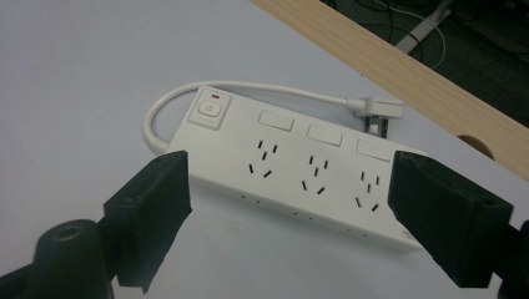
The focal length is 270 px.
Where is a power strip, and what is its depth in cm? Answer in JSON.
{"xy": [295, 165], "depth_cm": 22.2}
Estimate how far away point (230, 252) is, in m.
0.211
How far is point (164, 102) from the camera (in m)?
0.264
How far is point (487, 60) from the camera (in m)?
1.333
